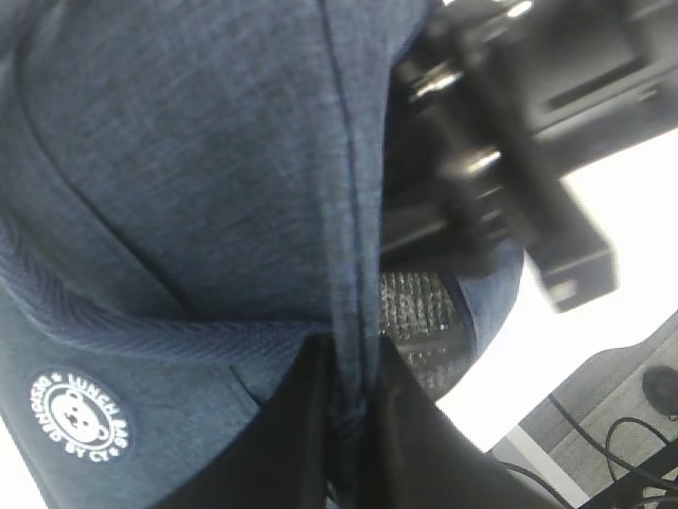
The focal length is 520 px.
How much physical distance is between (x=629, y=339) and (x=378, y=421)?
1.346ft

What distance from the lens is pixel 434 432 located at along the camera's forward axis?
80 mm

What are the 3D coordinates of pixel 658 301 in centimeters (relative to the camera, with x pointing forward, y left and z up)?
(42.0, -25.5, -5.1)

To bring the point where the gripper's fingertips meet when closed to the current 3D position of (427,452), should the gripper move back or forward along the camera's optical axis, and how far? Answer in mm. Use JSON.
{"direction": "back", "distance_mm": 46}

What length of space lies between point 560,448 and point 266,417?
1.534 m

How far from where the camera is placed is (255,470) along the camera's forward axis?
7.0 centimetres

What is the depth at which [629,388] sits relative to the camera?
1.448 m

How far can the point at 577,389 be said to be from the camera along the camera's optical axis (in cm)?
140.0

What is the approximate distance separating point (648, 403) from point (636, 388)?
2.46 inches

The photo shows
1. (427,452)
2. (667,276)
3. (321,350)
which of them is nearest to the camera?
(427,452)

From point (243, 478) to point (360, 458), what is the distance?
0.118 ft

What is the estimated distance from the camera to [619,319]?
0.417 metres

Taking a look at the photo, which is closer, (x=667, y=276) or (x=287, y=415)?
(x=287, y=415)

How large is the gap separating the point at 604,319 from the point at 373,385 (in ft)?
1.237

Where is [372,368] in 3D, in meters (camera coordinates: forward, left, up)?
(0.099, -0.006, -0.025)

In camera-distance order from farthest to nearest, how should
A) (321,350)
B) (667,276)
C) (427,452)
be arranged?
1. (667,276)
2. (321,350)
3. (427,452)

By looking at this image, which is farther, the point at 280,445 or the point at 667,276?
the point at 667,276

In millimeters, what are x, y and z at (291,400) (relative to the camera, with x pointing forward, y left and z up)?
(90, 8, -28)

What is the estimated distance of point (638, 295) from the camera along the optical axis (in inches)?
16.30

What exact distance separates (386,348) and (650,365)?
1637 millimetres

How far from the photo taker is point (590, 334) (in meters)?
0.411

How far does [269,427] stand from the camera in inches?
3.20

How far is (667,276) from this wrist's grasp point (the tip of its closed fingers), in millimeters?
393

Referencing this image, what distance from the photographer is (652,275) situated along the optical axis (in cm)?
41.1

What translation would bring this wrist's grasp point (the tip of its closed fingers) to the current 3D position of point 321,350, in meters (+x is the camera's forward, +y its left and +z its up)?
(-0.012, 0.006, 0.008)
